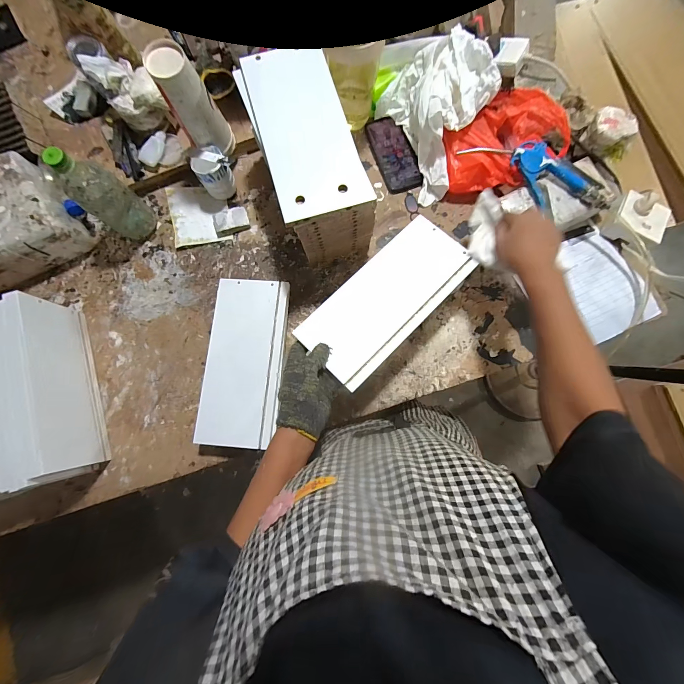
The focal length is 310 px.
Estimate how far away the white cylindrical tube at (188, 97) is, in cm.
55.2
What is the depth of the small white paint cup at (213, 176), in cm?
63.2
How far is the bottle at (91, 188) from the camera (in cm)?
56.0
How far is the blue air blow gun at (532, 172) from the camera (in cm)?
59.0
